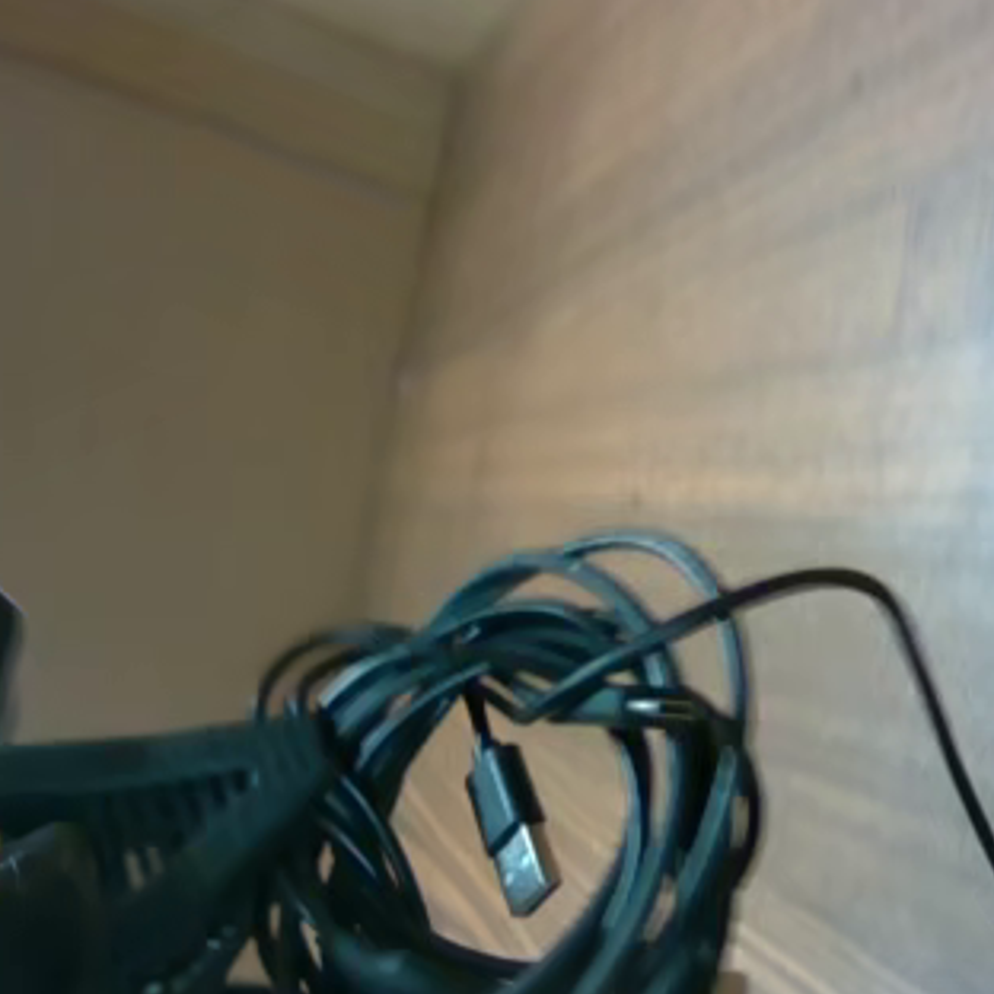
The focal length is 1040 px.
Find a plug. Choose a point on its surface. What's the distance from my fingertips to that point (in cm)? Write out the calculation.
Where the fingertips would meet: at (602, 880), depth ≈ 9.5 cm
Plug: at (498, 785), depth ≈ 18.9 cm
Ahead = object depth − fingertip depth = 18.9 − 9.5 = 9.4 cm
Right of the fingertips ≈ -1.9 cm
Down from the fingertips ≈ 1.7 cm
Distance = √(ahead² + right² + down²) = √(9.4² + (-1.9)² + 1.7²) = 9.7 cm
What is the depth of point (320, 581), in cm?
85.4
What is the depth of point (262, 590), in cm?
83.5
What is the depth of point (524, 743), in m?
0.509
